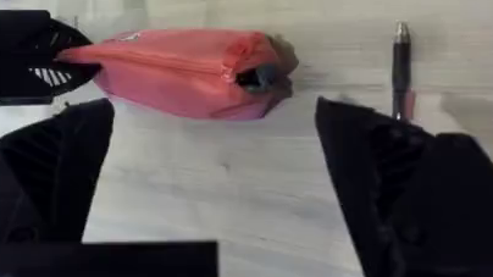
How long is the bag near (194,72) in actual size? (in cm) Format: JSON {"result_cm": 19.1}
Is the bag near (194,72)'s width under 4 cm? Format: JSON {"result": false}
